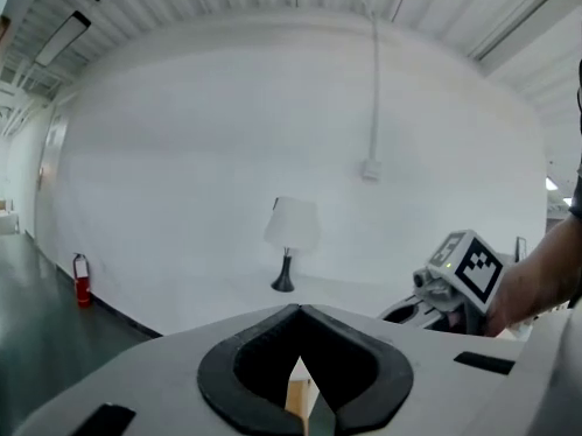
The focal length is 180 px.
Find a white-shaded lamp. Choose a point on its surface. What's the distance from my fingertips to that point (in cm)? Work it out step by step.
Where the fingertips would meet: at (306, 299), depth ≈ 11.0 cm
White-shaded lamp: at (292, 231), depth ≈ 59.4 cm
Forward = object depth − fingertip depth = 59.4 − 11.0 = 48.4 cm
Right of the fingertips ≈ -1.7 cm
Down from the fingertips ≈ -1.1 cm
Total distance = √(forward² + right² + down²) = √(48.4² + (-1.7)² + (-1.1)²) = 48.4 cm
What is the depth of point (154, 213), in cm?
91.0
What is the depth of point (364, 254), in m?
0.86
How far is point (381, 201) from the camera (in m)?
0.84
